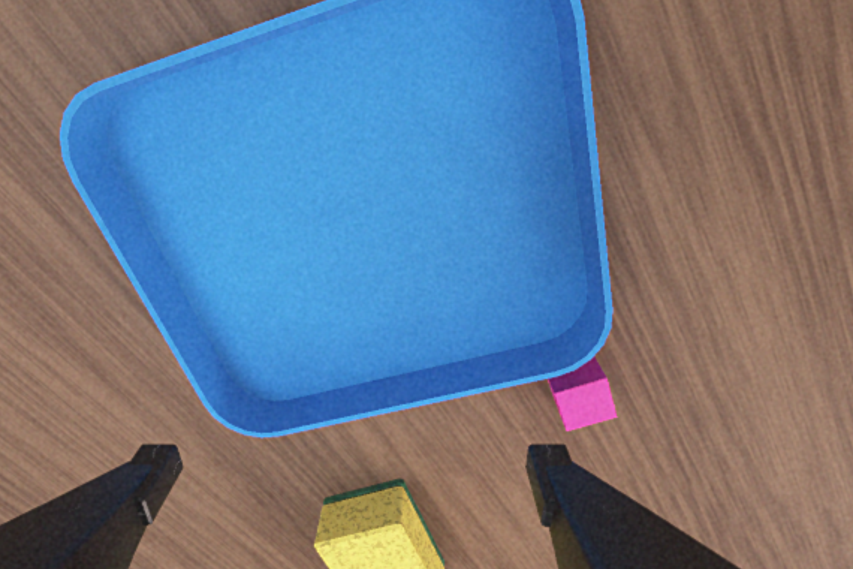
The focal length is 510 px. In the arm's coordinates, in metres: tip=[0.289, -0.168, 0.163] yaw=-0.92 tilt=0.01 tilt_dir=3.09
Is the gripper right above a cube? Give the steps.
Cube: at (582, 396)
Spot straight below the gripper: (385, 256)
Error right in the image ≈ 0.103 m
Error up in the image ≈ -0.068 m
Image right, in the arm's axes = (cos(yaw), sin(yaw)) = (cos(-0.92), sin(-0.92)) = (0.606, -0.796)
Image up, in the arm's axes = (-sin(yaw), cos(yaw)) = (0.796, 0.606)
Move = error right × image right + error up × image up = 0.103 × (0.606, -0.796) + (-0.068) × (0.796, 0.606) = (0.008, -0.123) m
New position = tip + move = (0.289, -0.168) + (0.008, -0.123) = (0.297, -0.291) m
Distance to move = √(0.008² + (-0.123)²) = 0.123 m
Lined up (within 0.02 m)? 0.123 ≥ 0.02, so no
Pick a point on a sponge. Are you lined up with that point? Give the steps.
Sponge: at (379, 542)
Spot straight below the gripper: (385, 256)
Error right in the image ≈ -0.007 m
Error up in the image ≈ -0.168 m
Image right, in the arm's axes = (cos(yaw), sin(yaw)) = (cos(-0.92), sin(-0.92)) = (0.606, -0.796)
Image up, in the arm's axes = (-sin(yaw), cos(yaw)) = (0.796, 0.606)
Move = error right × image right + error up × image up = -0.007 × (0.606, -0.796) + (-0.168) × (0.796, 0.606) = (-0.138, -0.096) m
New position = tip + move = (0.289, -0.168) + (-0.138, -0.096) = (0.151, -0.264) m
Distance to move = √((-0.138)² + (-0.096)²) = 0.168 m
Lined up (within 0.02 m)? 0.168 ≥ 0.02, so no
